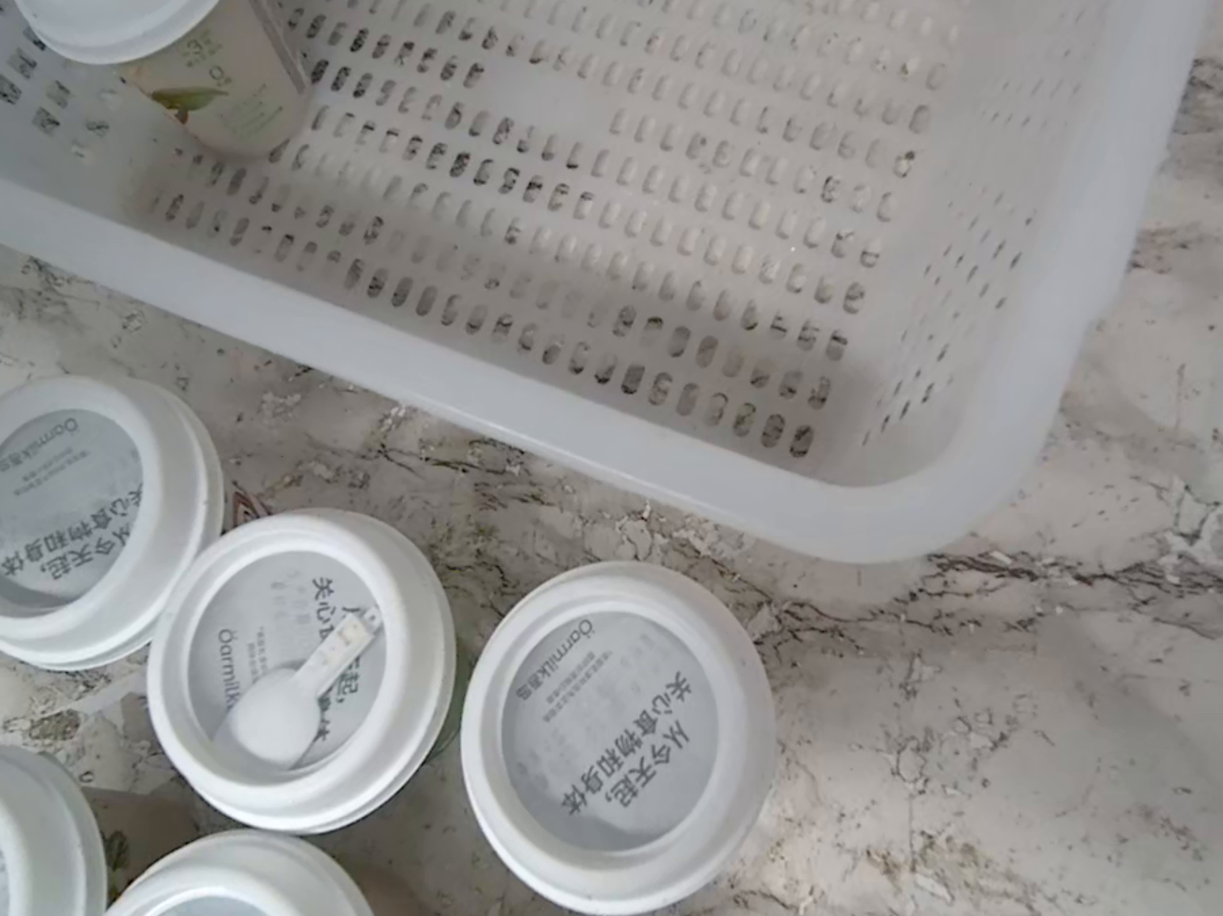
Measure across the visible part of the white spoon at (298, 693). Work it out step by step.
Physical size ≈ 3.9 cm
Endpoints: (249, 752), (364, 615)
Size in the image = √((364 − 249)² + (752 − 615)²) = 179 px
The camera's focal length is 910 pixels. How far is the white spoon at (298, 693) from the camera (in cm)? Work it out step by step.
Depth = focal length × physical size ÷ size in the image = 910 × 3.9 ÷ 179 = 19.8 cm
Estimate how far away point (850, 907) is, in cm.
25.5
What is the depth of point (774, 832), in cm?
26.2
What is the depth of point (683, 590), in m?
0.20
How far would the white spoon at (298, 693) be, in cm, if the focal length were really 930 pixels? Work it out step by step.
Depth = focal length × physical size ÷ size in the image = 930 × 3.9 ÷ 179 = 20.3 cm
